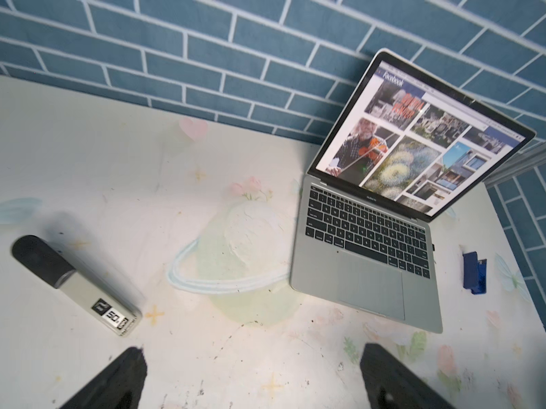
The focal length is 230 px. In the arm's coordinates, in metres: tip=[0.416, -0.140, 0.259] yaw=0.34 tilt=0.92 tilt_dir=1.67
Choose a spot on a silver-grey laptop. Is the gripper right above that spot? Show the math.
Silver-grey laptop: pixel (369, 279)
Spot straight below the gripper: (197, 333)
Gap right in the image: about 0.294 m
Gap up in the image: about 0.079 m
Image right, in the arm's axes = (cos(yaw), sin(yaw)) = (cos(0.34), sin(0.34)) = (0.943, 0.333)
Image up, in the arm's axes = (-sin(yaw), cos(yaw)) = (-0.333, 0.943)
Move = gap right * image right + gap up * image up = 0.294 * (0.943, 0.333) + 0.079 * (-0.333, 0.943) = (0.251, 0.172) m
Target = tip + move = (0.416, -0.140) + (0.251, 0.172) = (0.667, 0.032) m
Length of the move = sqrt(0.251^2 + 0.172^2) = 0.304 m
Lined up (within 0.02 m)? 0.304 >= 0.02, so no
